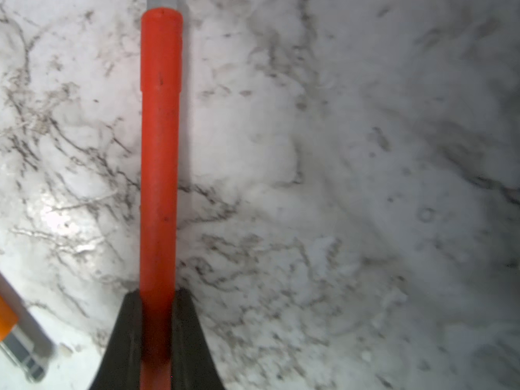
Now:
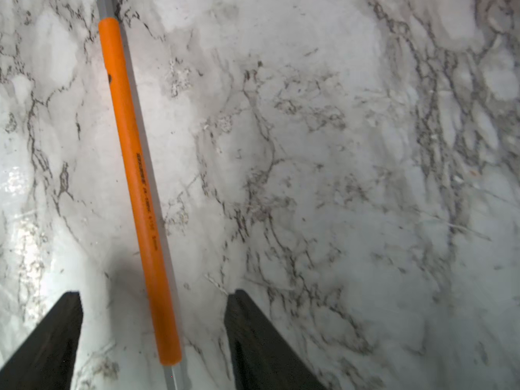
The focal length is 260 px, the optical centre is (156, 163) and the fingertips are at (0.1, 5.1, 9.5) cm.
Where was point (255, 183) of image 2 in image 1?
[17, 90]
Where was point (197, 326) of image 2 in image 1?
[30, 283]
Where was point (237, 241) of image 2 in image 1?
[29, 173]
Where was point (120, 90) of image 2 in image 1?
out of view
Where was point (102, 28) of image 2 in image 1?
out of view
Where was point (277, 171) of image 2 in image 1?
[37, 57]
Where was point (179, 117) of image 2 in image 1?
out of view
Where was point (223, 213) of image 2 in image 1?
out of view
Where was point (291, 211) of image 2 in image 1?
[76, 100]
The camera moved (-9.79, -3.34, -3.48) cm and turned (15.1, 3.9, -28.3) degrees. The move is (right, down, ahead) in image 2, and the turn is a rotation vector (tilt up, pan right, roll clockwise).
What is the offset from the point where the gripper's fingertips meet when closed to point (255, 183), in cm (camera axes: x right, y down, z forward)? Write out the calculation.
In image 1: (17, 90)
Lens distortion: small
Without the rotation = (17, 90) rotated by (-15.1, -3.9, 28.3) degrees = (39, 98)
Parallax in x = 39 - 255 = -216 px
Pixels from centre = 39 - 156 = -117 px
Depth = (focal length * move right - pixels from centre * move ahead) / parallax = (260 * (-9.79) - (-117) * (-3.48)) / (-216) = (-2545.4 - 407.16) / (-216) = -2952.56 / (-216) = 13.7 cm
Right of the camera = (x - centre x) * depth / focal length = (255 - 156) * 13.7 / 260 = 5.2 cm
Down from the camera = (y - centre y) * depth / focal length = (183 - 163) * 13.7 / 260 = 1.1 cm
Offset = (right, down, depth) - fingertips = (5.2, 1.1, 13.7) - (0.1, 5.1, 9.5) = (5.1, -4.0, 4.2) cm
Would closing now pinch that exact spot? no
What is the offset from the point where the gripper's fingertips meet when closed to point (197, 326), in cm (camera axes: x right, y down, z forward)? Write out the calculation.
In image 1: (30, 283)
Lens distortion: small
Without the rotation = (30, 283) rotated by (-15.1, -3.9, 28.3) degrees = (-81, 285)
Parallax in x = -81 - 197 = -278 px
Pixels from centre = -81 - 156 = -237 px
Depth = (focal length * move right - pixels from centre * move ahead) / parallax = (260 * (-9.79) - (-237) * (-3.48)) / (-278) = (-2545.4 - 824.76) / (-278) = -3370.16 / (-278) = 12.1 cm
Right of the camera ~ 1.9 cm
Down from the camera ~ 7.1 cm
Offset = (right, down, depth) - fingertips = (1.9, 7.1, 12.1) - (0.1, 5.1, 9.5) = (1.8, 2.0, 2.6) cm
Would closing now pinch that exact spot? no
